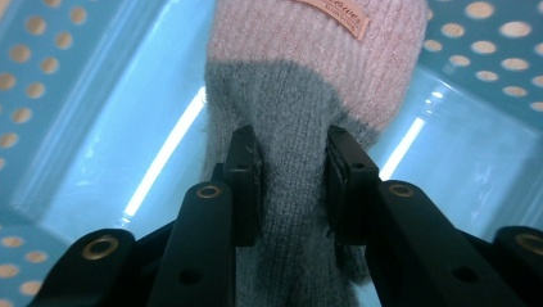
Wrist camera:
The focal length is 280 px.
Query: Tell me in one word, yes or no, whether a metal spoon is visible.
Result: No
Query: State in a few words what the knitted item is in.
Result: A blue basket with holes
Query: Which has more distance from the camera: pixel 523,243 or pixel 501,40?
Result: pixel 501,40
Query: Compare the depth of pixel 41,66 and the grey-and-pink sock at 301,114; which is closer to the camera?
Result: the grey-and-pink sock at 301,114
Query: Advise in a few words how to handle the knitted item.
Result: Grip gently; avoid snagging the knit
